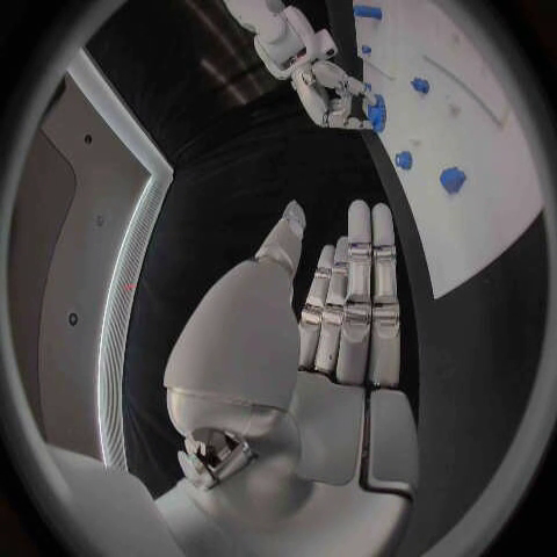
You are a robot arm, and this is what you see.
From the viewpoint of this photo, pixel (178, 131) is 41.7 inches away.
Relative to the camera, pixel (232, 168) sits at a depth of 42.1 inches.
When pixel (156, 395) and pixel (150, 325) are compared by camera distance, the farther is pixel (150, 325).
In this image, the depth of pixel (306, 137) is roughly 38.4 inches.
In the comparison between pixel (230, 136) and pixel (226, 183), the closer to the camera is pixel (226, 183).
